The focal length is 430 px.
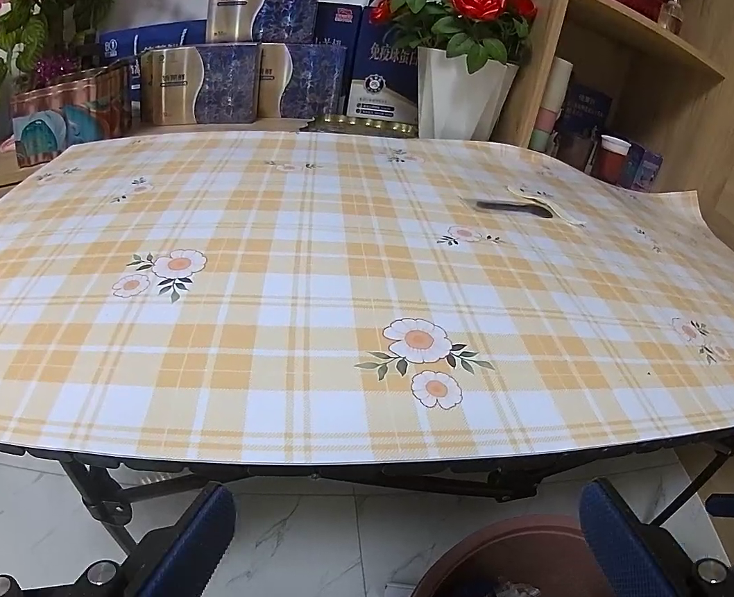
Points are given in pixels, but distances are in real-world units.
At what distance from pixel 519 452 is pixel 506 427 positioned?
15 millimetres

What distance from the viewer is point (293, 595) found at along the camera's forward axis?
20.05 inches

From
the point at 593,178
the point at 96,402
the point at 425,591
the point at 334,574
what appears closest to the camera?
the point at 96,402

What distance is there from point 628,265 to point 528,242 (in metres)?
0.124

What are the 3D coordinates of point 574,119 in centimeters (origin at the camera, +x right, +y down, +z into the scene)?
(49.4, -46.2, 90.7)

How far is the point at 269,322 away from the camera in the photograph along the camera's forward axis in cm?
24.1

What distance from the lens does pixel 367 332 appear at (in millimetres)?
245

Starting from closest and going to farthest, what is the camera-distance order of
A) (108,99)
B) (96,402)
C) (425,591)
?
(96,402)
(425,591)
(108,99)

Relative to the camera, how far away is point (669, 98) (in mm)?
740

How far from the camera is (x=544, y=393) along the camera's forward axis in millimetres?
220

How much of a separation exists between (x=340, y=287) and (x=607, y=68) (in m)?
1.059

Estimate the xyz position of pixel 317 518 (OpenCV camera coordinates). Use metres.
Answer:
(-0.087, 0.351, 0.624)

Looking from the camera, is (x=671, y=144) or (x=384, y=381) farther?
(x=671, y=144)

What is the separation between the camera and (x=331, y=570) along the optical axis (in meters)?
0.551

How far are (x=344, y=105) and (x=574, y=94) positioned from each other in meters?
0.548

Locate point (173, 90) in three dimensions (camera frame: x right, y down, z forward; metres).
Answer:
(-0.386, -0.423, 0.717)

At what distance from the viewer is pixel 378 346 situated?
235mm

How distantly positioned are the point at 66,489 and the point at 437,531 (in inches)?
26.58

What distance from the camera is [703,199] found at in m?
0.728

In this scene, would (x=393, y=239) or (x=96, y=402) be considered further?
(x=393, y=239)

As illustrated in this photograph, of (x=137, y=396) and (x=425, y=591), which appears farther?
(x=425, y=591)

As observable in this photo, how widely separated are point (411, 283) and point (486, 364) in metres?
0.084

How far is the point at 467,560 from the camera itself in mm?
289
